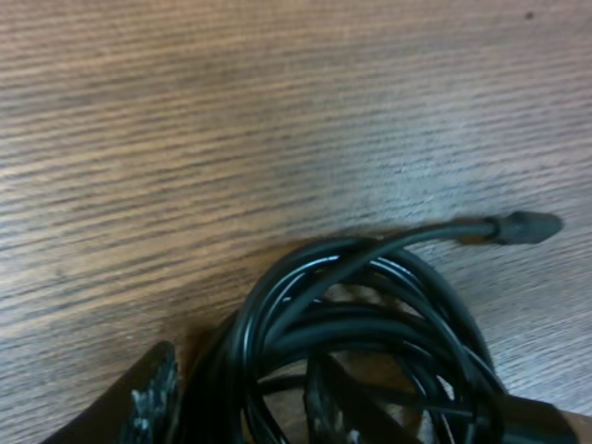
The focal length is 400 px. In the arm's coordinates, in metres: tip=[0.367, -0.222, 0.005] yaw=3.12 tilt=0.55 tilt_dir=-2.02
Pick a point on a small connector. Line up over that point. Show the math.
Small connector: pixel (526, 227)
Going straight down, the gripper lands at: (238, 359)
Offset right in the image ≈ 0.103 m
Offset up in the image ≈ 0.034 m
Image right, in the arm's axes = (cos(yaw), sin(yaw)) = (cos(3.12), sin(3.12)) = (-1.000, 0.022)
Image up, in the arm's axes = (-sin(yaw), cos(yaw)) = (-0.022, -1.000)
Move = offset right × image right + offset up × image up = 0.103 × (-1.000, 0.022) + 0.034 × (-0.022, -1.000) = (-0.104, -0.032) m
Goal = tip + move = (0.367, -0.222) + (-0.104, -0.032) = (0.263, -0.254) m
Distance to move = √((-0.104)² + (-0.032)²) = 0.109 m
Already lined up (within 0.02 m)? 0.109 ≥ 0.02, so no
